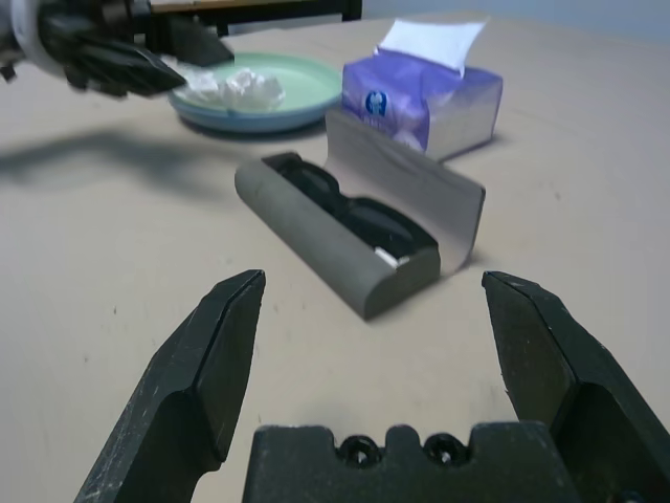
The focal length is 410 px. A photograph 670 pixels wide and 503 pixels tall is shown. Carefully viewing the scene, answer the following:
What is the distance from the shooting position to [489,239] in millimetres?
270

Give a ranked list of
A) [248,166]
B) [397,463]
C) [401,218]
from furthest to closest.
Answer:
[248,166]
[401,218]
[397,463]

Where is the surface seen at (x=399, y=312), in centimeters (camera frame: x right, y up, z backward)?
(3.6, -3.3, -21.6)

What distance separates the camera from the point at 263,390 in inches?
6.92

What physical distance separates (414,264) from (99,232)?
0.638 ft

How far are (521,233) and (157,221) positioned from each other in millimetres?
243

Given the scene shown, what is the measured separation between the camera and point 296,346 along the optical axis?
0.195 meters

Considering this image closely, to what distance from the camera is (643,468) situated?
2.50 inches

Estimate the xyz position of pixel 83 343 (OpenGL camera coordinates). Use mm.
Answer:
(-116, -44, -190)

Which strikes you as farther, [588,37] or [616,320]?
[588,37]

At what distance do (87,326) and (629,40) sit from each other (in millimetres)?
1095

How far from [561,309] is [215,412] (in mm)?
80

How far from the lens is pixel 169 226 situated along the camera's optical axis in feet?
0.873

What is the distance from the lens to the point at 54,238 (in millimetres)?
251

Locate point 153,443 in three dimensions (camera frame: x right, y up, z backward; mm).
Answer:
(-30, -33, -69)

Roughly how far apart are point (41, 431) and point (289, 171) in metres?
0.193

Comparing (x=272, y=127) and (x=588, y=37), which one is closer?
(x=272, y=127)

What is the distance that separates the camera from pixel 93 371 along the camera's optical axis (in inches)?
7.04

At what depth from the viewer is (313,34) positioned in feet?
2.552

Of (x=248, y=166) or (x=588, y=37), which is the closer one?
(x=248, y=166)

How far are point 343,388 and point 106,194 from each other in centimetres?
22.5

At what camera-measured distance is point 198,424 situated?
80 mm

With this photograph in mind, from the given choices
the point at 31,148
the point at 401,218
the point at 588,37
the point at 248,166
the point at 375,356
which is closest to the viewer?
the point at 375,356
